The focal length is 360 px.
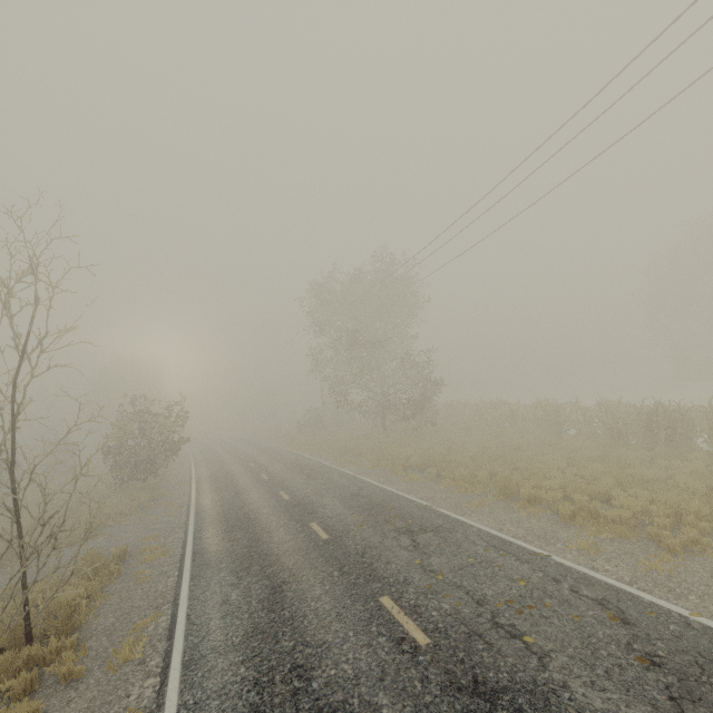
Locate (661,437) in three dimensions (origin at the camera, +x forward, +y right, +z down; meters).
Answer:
(13.80, 11.79, 3.13)

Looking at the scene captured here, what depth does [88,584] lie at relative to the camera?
10.2 m

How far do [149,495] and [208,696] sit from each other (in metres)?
17.4

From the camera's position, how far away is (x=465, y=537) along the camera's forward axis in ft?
29.2

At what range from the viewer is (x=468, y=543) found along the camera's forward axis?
8.58 meters

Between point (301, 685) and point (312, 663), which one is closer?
point (301, 685)

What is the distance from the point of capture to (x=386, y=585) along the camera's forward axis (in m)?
7.21

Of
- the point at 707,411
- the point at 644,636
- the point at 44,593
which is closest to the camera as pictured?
the point at 644,636

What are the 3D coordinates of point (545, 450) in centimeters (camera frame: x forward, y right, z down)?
(1666, 882, 440)

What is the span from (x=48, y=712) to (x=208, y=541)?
5.76 meters

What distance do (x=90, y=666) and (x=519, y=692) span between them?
24.6 ft

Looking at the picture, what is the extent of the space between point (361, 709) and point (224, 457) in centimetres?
2830

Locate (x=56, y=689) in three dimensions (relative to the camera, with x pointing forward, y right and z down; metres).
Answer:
(6.20, -5.22, 5.78)

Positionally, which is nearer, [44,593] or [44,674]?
[44,674]

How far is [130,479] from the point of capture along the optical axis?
22.8 m

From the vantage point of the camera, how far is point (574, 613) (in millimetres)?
5684

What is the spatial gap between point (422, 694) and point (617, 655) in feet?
8.74

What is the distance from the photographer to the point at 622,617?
17.9ft

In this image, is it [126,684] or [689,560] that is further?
[689,560]

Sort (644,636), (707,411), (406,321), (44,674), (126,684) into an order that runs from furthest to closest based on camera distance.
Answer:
1. (406,321)
2. (707,411)
3. (44,674)
4. (126,684)
5. (644,636)
